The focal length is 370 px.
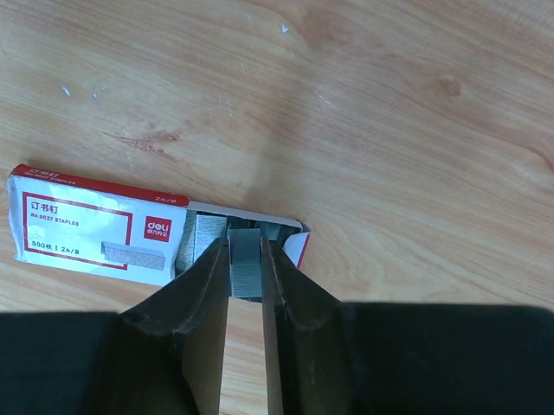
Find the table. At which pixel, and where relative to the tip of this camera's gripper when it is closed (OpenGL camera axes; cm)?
(401, 104), offset (6.5, 5.6, 0.7)

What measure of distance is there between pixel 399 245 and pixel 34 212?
15.1 cm

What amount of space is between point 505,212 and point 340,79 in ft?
0.300

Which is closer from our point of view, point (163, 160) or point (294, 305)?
point (294, 305)

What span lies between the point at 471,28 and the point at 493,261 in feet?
0.325

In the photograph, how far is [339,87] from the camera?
13.8 centimetres

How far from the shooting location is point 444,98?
0.142 meters

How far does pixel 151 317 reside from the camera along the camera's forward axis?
71 mm

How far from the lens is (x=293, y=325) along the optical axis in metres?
0.065

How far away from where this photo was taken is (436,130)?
5.78 inches

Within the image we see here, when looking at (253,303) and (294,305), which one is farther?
(253,303)

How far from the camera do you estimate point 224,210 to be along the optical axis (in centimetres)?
15.0

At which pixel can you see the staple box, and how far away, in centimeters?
(93, 229), 14.1 centimeters

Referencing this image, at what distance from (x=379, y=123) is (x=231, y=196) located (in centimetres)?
6.4

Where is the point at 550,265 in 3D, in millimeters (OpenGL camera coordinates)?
(121, -26, -176)

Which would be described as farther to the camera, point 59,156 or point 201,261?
point 59,156

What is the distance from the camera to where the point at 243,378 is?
19.4cm

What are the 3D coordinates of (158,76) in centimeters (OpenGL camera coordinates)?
(-4.3, 4.8, -13.1)

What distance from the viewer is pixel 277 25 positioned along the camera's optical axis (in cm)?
12.8
